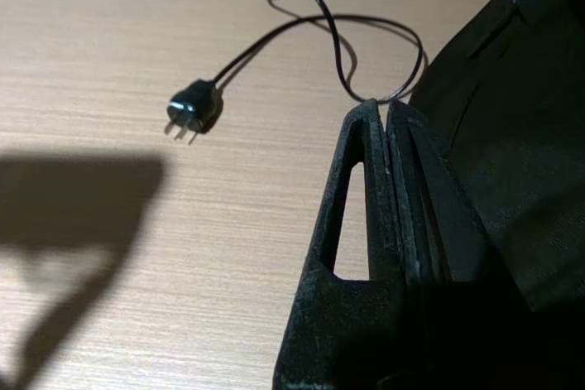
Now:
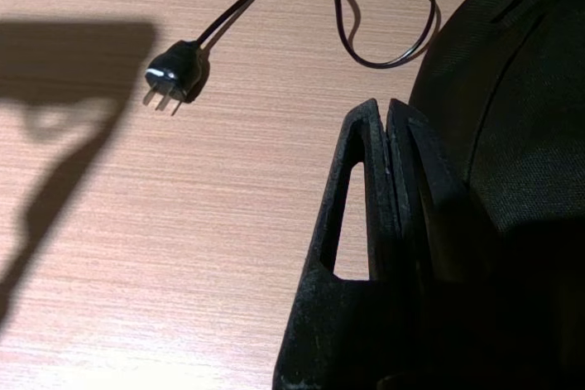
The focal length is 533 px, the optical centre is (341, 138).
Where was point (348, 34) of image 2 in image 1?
[346, 76]
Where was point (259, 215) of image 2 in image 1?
[266, 230]
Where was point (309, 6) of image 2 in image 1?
[312, 52]
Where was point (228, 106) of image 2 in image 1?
[239, 136]
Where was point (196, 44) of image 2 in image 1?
[212, 83]
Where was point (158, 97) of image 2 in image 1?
[177, 128]
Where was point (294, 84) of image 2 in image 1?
[298, 118]
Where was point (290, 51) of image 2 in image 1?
[294, 90]
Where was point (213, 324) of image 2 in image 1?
[223, 325]
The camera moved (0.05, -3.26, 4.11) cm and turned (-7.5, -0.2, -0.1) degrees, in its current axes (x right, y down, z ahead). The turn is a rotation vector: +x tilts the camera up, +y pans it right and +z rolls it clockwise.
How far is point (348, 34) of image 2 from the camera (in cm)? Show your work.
Same point in image 1: (346, 76)
Lens distortion: small
With the camera's turn undone = (346, 76) rotated by (7.5, 0.2, 0.1) degrees = (348, 4)
Shift in y = 4 − 34 = -30 px
Pixels from centre = 4 − 138 = -134 px
Depth = (focal length × move down − pixels from centre × move ahead) / shift = (533 × (-3.26) − (-134) × 4.11) / (-30) = (-1737.58 − (-550.74)) / (-30) = -1186.84 / (-30) = 39.6 cm
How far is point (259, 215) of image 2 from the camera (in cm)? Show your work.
Same point in image 1: (266, 230)
Lens distortion: small
With the camera's turn undone = (266, 230) rotated by (7.5, 0.2, 0.1) degrees = (269, 159)
Shift in y = 159 − 215 = -56 px
Pixels from centre = 159 − 138 = 21 px
Depth = (focal length × move down − pixels from centre × move ahead) / shift = (533 × (-3.26) − 21 × 4.11) / (-56) = (-1737.58 − 86.31) / (-56) = -1823.89 / (-56) = 32.6 cm
